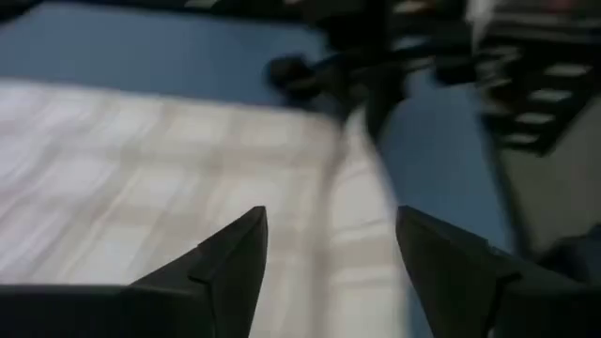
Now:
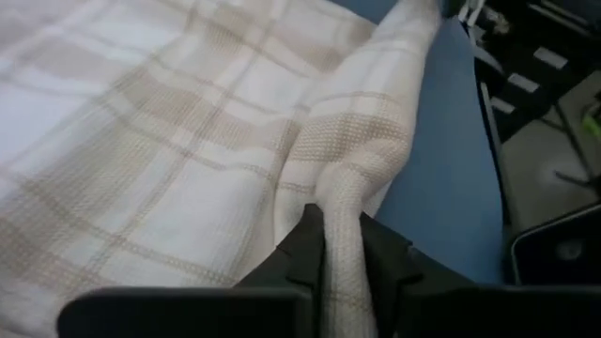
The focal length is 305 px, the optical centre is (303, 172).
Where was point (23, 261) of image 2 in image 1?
out of view
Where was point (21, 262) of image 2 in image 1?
out of view
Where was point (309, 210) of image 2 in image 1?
on the gripper
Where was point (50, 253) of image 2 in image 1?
out of view
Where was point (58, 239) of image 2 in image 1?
out of view
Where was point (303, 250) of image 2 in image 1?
on the gripper
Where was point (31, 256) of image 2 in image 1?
out of view
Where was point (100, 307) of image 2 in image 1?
on the gripper
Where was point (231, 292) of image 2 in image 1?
on the gripper
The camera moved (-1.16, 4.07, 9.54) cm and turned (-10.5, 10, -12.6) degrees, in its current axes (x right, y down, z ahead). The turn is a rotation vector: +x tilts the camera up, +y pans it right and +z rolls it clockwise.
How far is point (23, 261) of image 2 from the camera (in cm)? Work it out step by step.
Match in image 1: out of view, so can't triangulate
Depth ~ 10.4 cm
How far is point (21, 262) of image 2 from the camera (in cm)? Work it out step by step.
Match in image 1: out of view, so can't triangulate
Depth ~ 10.3 cm
